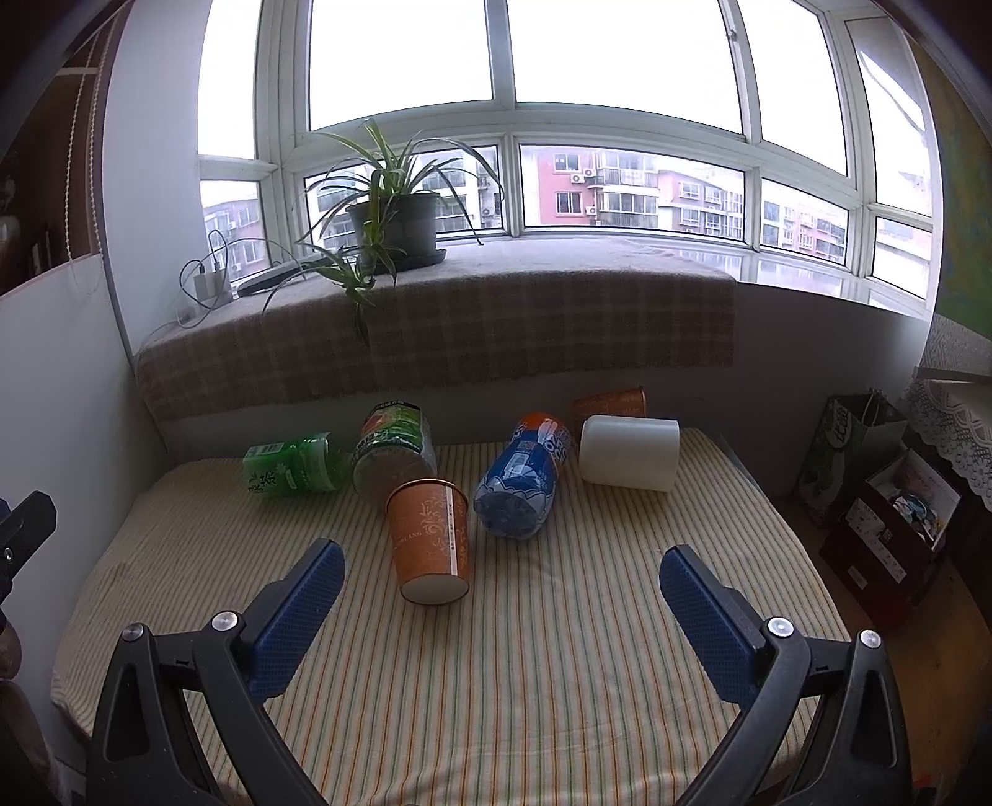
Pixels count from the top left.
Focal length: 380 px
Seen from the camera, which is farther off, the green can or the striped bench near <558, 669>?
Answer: The green can.
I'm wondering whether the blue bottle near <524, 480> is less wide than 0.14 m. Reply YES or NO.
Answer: YES.
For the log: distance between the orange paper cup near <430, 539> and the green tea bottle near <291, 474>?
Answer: Approx. 0.203 m.
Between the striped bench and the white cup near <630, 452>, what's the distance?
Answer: Approx. 0.207 m.
